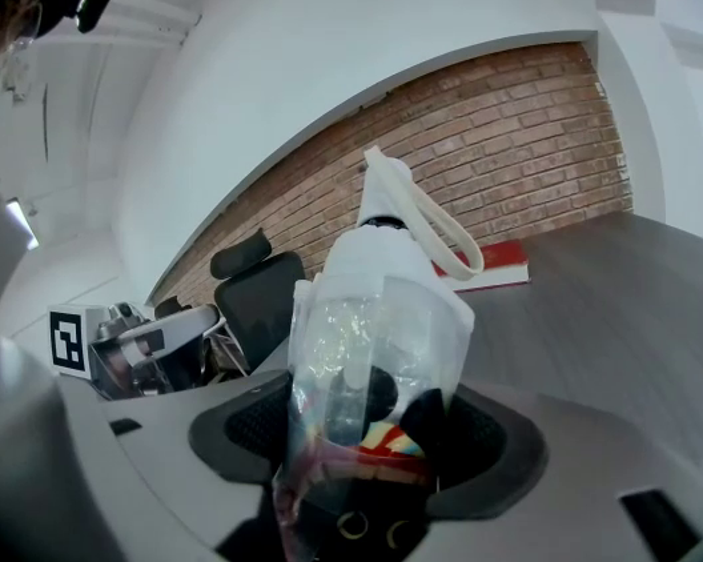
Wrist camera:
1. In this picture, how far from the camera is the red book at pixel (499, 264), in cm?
38.5 centimeters or so.
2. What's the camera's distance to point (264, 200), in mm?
The depth is 1042 millimeters.
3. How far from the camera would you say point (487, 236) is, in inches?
Roughly 27.2 inches from the viewpoint.
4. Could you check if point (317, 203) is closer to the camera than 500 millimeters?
no
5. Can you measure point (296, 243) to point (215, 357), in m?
That's roughly 1.312 meters.
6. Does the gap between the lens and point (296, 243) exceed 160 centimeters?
no
